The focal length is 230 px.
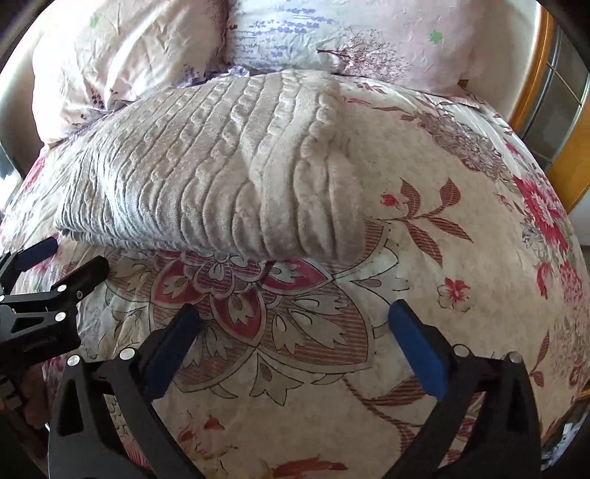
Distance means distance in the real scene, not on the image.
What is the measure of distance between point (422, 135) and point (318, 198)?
0.188 m

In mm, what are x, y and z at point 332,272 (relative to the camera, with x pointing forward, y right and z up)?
(115, 20, -16)

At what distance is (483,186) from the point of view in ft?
0.496

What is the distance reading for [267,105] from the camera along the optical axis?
0.117 m

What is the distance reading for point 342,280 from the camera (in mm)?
113

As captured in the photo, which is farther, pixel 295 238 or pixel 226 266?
pixel 226 266

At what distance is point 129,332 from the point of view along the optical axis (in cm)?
9.6

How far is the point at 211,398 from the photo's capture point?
3.19 inches

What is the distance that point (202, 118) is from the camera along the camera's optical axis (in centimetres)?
11.5

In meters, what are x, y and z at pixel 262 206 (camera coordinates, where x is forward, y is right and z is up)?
(0.078, -0.011, 0.012)

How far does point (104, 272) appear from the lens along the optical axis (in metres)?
0.111

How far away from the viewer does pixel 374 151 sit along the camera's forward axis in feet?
0.535

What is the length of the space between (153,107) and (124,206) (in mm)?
106

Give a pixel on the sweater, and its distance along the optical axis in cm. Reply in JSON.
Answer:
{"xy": [283, 178], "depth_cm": 7.8}

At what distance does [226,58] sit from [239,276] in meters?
0.325

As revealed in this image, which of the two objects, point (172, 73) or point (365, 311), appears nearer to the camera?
point (365, 311)

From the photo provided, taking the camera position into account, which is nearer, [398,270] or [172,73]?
[398,270]

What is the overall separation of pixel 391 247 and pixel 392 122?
5.94 inches
